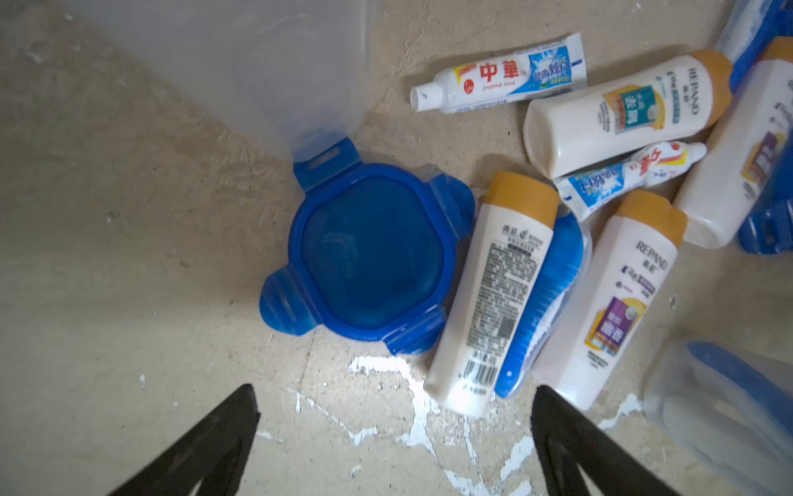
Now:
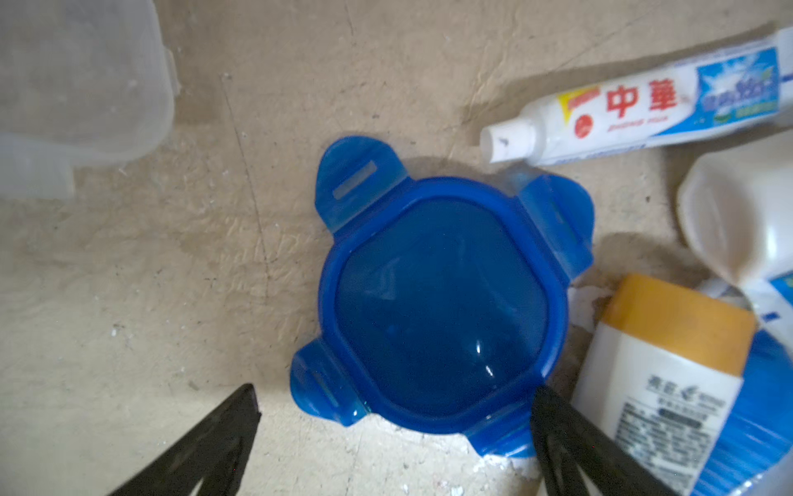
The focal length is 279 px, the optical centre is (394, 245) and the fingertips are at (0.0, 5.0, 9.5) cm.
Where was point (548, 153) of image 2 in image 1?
[450, 104]
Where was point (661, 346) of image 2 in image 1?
[509, 207]
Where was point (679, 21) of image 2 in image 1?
[523, 26]
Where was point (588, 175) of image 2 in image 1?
[475, 119]
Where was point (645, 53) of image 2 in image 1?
[504, 45]
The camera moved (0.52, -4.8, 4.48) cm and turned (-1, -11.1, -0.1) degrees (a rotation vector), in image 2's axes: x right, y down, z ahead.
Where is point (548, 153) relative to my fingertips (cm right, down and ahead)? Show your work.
Match in image 1: (450, 104)
Lens distortion: small, but non-square pixels can throw off triangulation
Depth ≈ 8.5 cm
Right of the camera ≈ 4.7 cm
Down from the camera ≈ -2.6 cm
Offset = (right, down, depth) - fingertips = (4.7, -2.6, 8.5) - (0.0, 5.0, 9.5) = (4.7, -7.6, -1.0) cm
Between the fingers? no
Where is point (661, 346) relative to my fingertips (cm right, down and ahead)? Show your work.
Match in image 1: (509, 207)
Lens distortion: small
Corrected for the turn = (509, 207) rotated by (1, 11.1, 0.1) degrees = (579, 198)
Shift in y = 198 - 346 = -148 px
Pixels from centre = 198 - 245 = -47 px
Depth = (focal length · move down - pixels from centre · move ahead) / shift = (279 · (-4.8) - (-47) · 4.48) / (-148) = (-1339.2 - (-210.56)) / (-148) = -1128.64 / (-148) = 7.6 cm
Right of the camera ≈ 7.4 cm
Down from the camera ≈ 2.6 cm
Offset = (right, down, depth) - fingertips = (7.4, 2.6, 7.6) - (0.0, 5.0, 9.5) = (7.4, -2.4, -1.9) cm
Between the fingers? no
